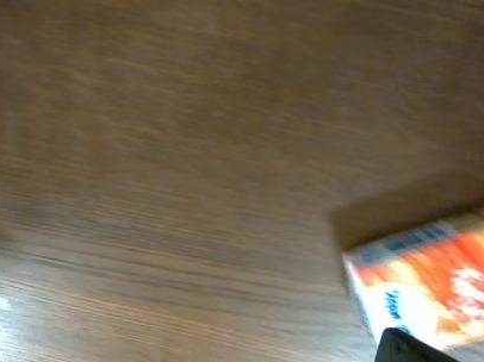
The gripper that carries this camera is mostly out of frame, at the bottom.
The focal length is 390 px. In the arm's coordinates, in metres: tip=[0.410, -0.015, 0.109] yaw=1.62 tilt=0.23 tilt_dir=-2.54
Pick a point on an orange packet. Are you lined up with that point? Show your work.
Orange packet: pixel (446, 279)
Where the gripper would land: (214, 223)
Gap right in the picture ≈ 0.107 m
Gap up in the picture ≈ -0.014 m
Picture right, in the arm's axes = (cos(yaw), sin(yaw)) = (cos(1.62), sin(1.62)) = (-0.049, 0.999)
Picture up, in the arm's axes = (-sin(yaw), cos(yaw)) = (-0.999, -0.049)
Move = gap right × picture right + gap up × picture up = 0.107 × (-0.049, 0.999) + (-0.014) × (-0.999, -0.049) = (0.009, 0.108) m
Goal = tip + move = (0.410, -0.015) + (0.009, 0.108) = (0.419, 0.093) m
Length of the move = √(0.009² + 0.108²) = 0.108 m
Lined up (within 0.02 m)? 0.108 ≥ 0.02, so no
